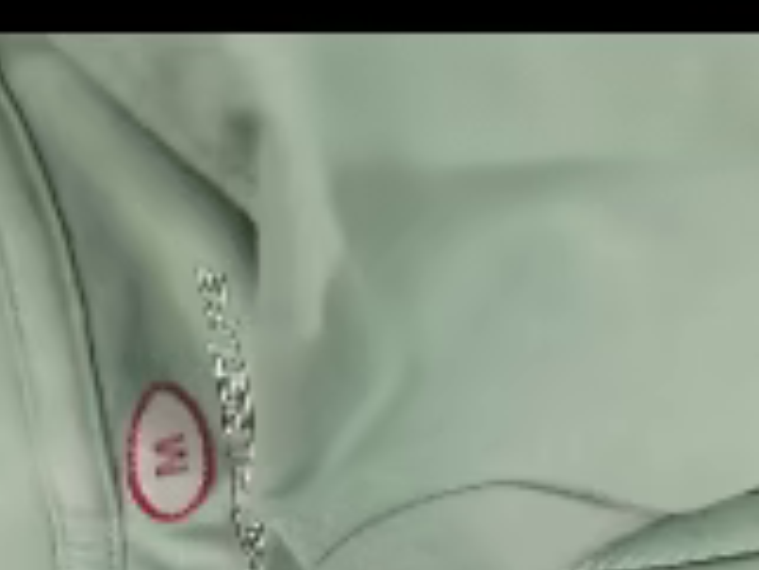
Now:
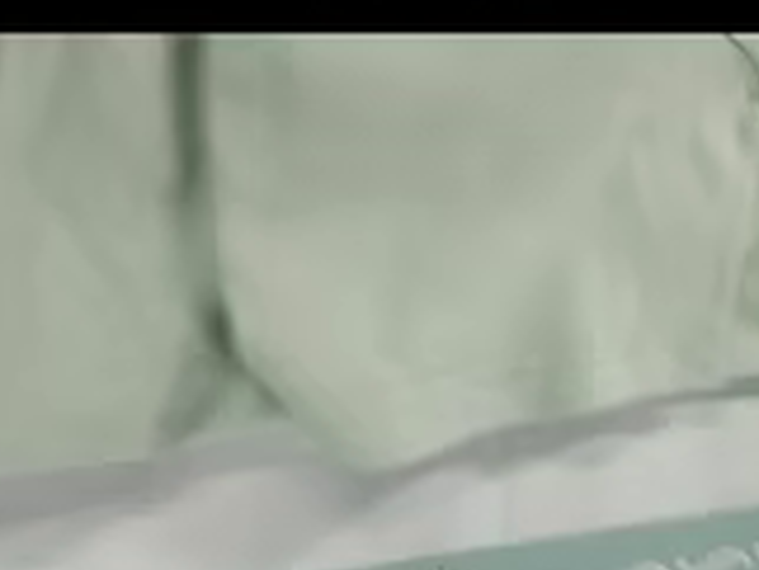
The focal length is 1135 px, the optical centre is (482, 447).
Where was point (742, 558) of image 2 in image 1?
out of view
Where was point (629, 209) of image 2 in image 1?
out of view
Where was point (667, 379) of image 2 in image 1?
out of view
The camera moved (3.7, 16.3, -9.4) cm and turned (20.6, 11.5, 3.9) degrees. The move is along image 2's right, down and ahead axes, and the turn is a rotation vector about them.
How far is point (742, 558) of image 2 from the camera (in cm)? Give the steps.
In image 1: out of view, so can't triangulate
Depth ~ 39.4 cm
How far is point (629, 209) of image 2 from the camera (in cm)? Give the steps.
In image 1: out of view, so can't triangulate
Depth ~ 36.4 cm
